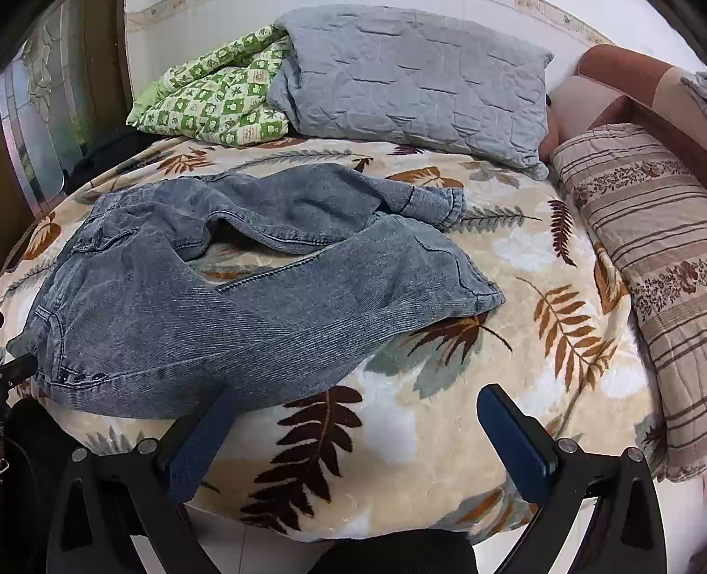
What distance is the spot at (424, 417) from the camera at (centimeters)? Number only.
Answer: 18.6
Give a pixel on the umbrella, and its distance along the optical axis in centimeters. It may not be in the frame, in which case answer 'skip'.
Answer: skip
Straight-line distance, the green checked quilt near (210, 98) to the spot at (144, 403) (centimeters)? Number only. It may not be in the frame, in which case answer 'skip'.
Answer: 62.1
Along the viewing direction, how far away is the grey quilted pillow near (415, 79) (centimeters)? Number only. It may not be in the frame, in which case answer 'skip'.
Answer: 45.7
